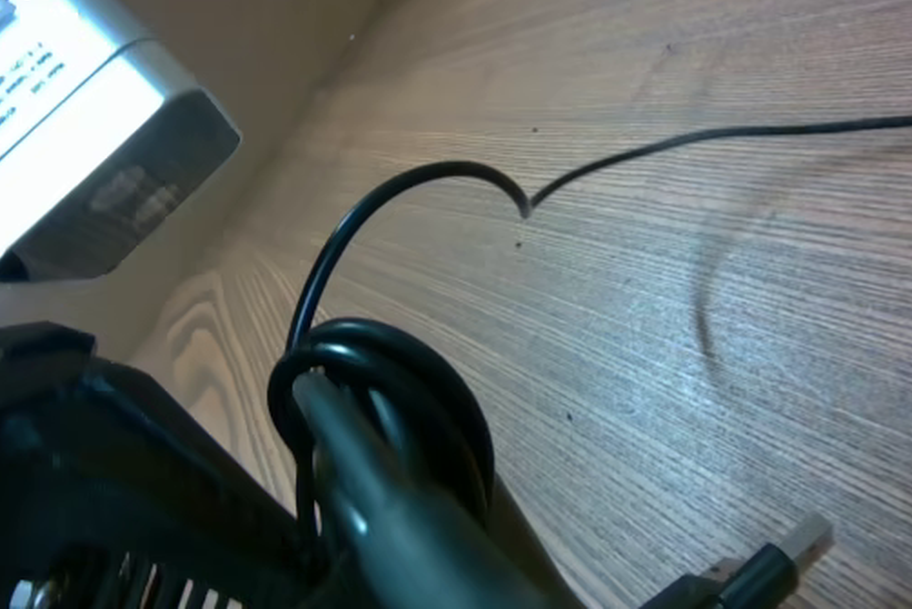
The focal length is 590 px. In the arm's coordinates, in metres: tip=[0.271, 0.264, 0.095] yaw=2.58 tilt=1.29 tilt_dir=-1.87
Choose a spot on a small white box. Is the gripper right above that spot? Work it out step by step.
Small white box: at (48, 128)
Spot straight below the gripper: (448, 497)
Offset right in the image ≈ -0.016 m
Offset up in the image ≈ 0.037 m
Image right, in the arm's axes = (cos(yaw), sin(yaw)) = (cos(2.58), sin(2.58)) = (-0.846, 0.533)
Image up, in the arm's axes = (-sin(yaw), cos(yaw)) = (-0.533, -0.846)
Move = offset right × image right + offset up × image up = -0.016 × (-0.846, 0.533) + 0.037 × (-0.533, -0.846) = (-0.006, -0.040) m
Goal = tip + move = (0.271, 0.264) + (-0.006, -0.040) = (0.265, 0.224) m
Length of the move = √((-0.006)² + (-0.040)²) = 0.040 m
Lined up (within 0.02 m)? 0.040 ≥ 0.02, so no
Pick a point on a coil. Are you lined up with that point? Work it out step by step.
Coil: at (402, 382)
Spot straight below the gripper: (448, 497)
Offset right in the image ≈ 0.001 m
Offset up in the image ≈ 0.015 m
Image right, in the arm's axes = (cos(yaw), sin(yaw)) = (cos(2.58), sin(2.58)) = (-0.846, 0.533)
Image up, in the arm's axes = (-sin(yaw), cos(yaw)) = (-0.533, -0.846)
Move = offset right × image right + offset up × image up = 0.001 × (-0.846, 0.533) + 0.015 × (-0.533, -0.846) = (-0.009, -0.012) m
Goal = tip + move = (0.271, 0.264) + (-0.009, -0.012) = (0.262, 0.252) m
Length of the move = √((-0.009)² + (-0.012)²) = 0.015 m
Lined up (within 0.02 m)? 0.015 < 0.02, so yes
